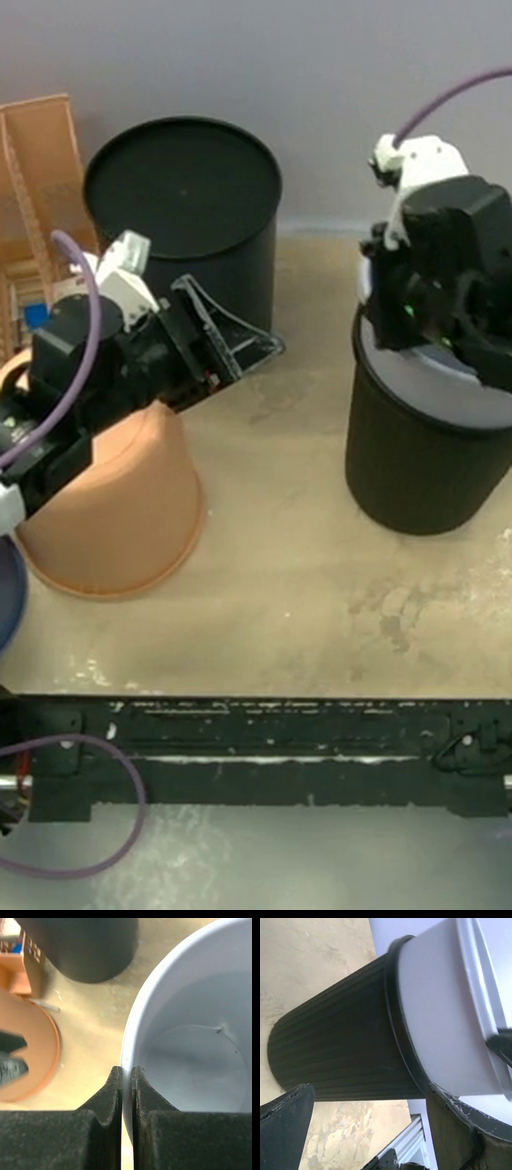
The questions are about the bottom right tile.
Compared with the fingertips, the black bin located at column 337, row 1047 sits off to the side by 47mm left.
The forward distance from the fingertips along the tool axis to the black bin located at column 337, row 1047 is 118mm.
